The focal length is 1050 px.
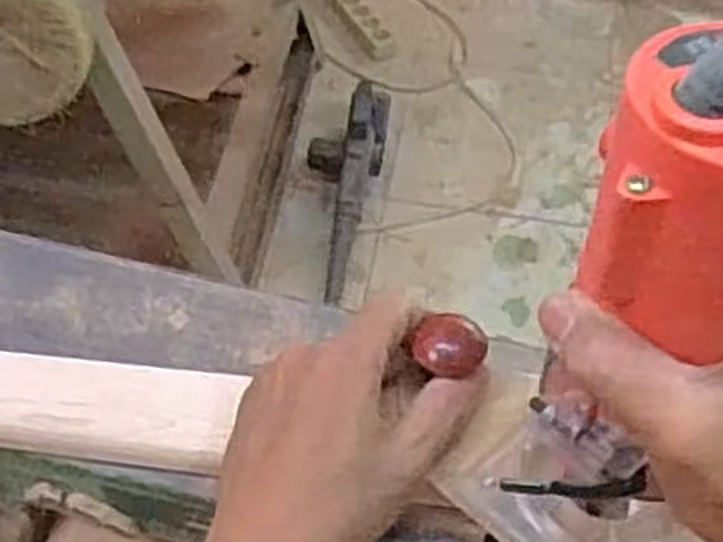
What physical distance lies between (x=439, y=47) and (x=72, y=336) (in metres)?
1.67

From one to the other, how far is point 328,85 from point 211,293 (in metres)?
1.50

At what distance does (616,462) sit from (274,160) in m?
1.63

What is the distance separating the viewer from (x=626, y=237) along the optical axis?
29.5 centimetres

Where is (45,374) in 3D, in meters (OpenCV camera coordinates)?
(-0.148, 0.049, 0.494)

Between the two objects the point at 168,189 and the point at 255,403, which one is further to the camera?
the point at 168,189

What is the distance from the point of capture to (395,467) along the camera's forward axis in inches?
16.49

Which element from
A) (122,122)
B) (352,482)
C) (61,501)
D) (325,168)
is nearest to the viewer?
(352,482)

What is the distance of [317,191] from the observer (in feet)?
6.01

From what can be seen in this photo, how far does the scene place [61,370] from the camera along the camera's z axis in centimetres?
49.4

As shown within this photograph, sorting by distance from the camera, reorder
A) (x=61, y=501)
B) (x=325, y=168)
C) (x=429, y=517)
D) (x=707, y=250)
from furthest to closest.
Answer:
(x=325, y=168) > (x=61, y=501) > (x=429, y=517) > (x=707, y=250)

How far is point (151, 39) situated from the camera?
1.88 m

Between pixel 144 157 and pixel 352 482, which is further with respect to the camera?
pixel 144 157

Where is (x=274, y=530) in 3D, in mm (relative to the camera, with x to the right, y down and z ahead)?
(-33, 99, 401)

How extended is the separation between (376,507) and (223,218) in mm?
1251

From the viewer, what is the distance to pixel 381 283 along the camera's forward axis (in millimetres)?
1776

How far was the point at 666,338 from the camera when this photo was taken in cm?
31.7

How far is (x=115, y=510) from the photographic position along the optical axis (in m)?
0.52

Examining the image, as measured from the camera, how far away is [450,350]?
0.46 m

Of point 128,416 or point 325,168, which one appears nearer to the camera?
point 128,416

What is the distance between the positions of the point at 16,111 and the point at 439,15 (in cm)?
115.8

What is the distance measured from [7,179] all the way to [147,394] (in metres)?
1.36

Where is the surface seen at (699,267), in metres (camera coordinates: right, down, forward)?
(0.095, -0.001, 0.296)
